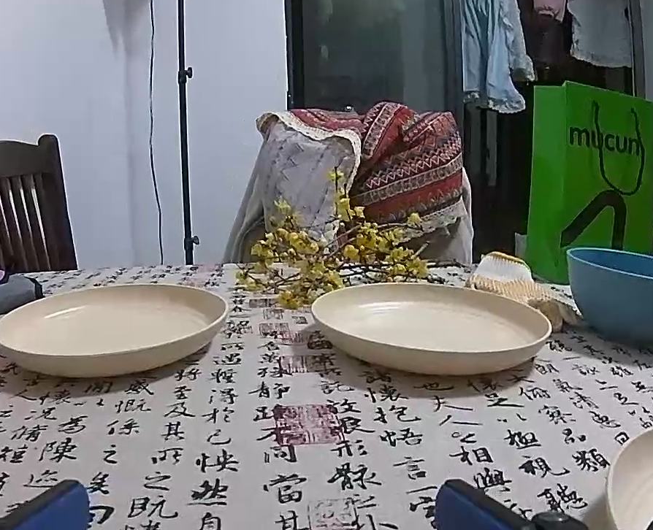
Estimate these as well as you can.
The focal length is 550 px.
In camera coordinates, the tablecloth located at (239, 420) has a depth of 0.31 m.
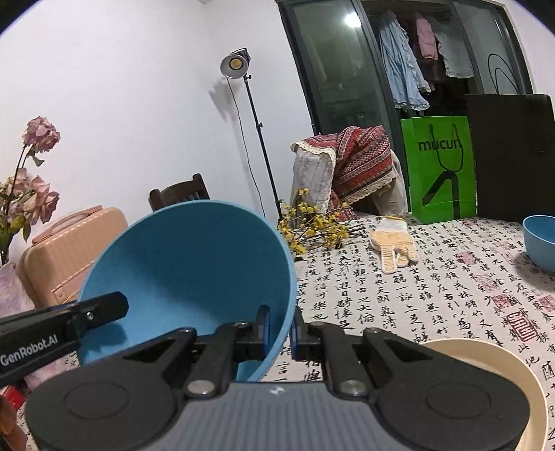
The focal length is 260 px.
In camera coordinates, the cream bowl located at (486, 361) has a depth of 0.18 m.
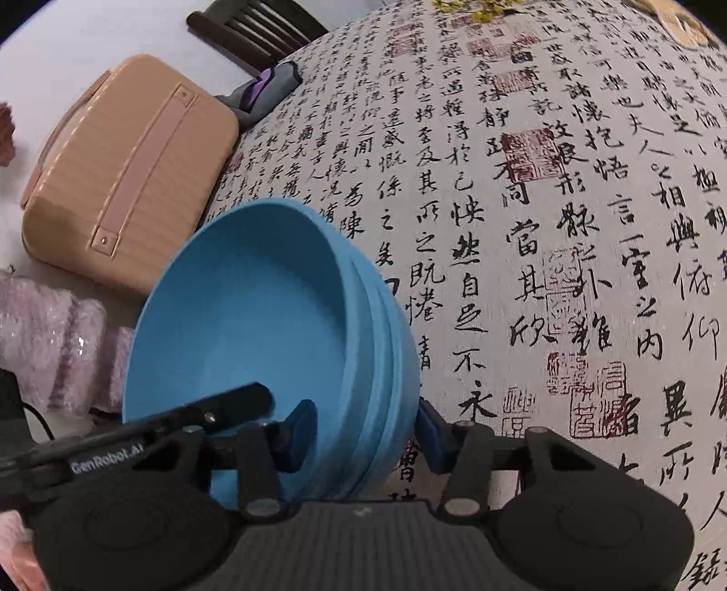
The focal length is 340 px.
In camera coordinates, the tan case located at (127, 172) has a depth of 0.30 m.
